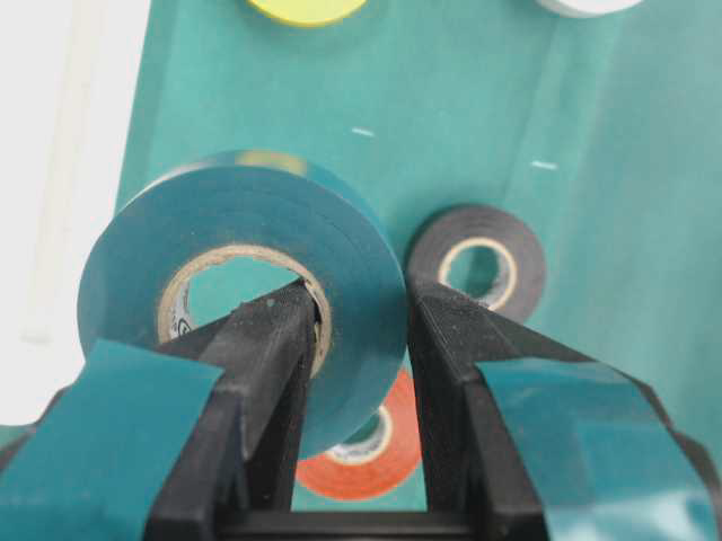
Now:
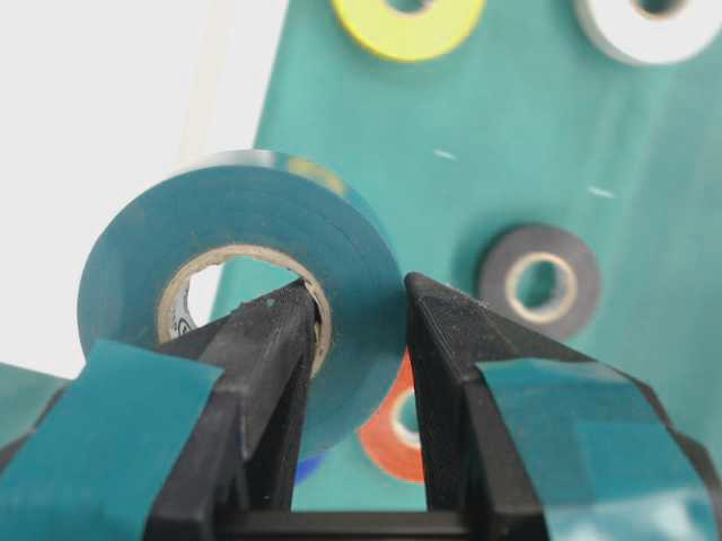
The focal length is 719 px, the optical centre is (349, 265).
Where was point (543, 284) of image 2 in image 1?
[481, 273]
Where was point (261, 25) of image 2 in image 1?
out of view
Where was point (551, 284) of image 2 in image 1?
[491, 272]
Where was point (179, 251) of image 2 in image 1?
moved
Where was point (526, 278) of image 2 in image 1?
[462, 267]
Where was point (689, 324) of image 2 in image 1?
[647, 307]
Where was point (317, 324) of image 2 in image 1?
moved
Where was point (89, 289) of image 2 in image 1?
moved
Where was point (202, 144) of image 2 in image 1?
[83, 132]
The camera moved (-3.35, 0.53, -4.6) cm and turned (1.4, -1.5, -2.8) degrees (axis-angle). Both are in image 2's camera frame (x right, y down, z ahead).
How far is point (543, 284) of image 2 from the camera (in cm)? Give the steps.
Same point in image 1: (481, 273)
Lens distortion: small
With the camera's turn undone = (481, 273) rotated by (-1.4, 1.5, 2.8) degrees = (500, 298)
Disparity in x = 500 − 543 = -43 px
Pixels from centre = 500 − 349 = 151 px
Depth = (focal length × move right − pixels from centre × move ahead) / disparity = (719 × (-3.35) − 151 × (-4.6)) / (-43) = (-2408.65 − (-694.6)) / (-43) = -1714.05 / (-43) = 39.9 cm
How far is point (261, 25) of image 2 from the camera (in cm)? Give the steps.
Same point in image 1: out of view, so can't triangulate
Depth ≈ 34.5 cm
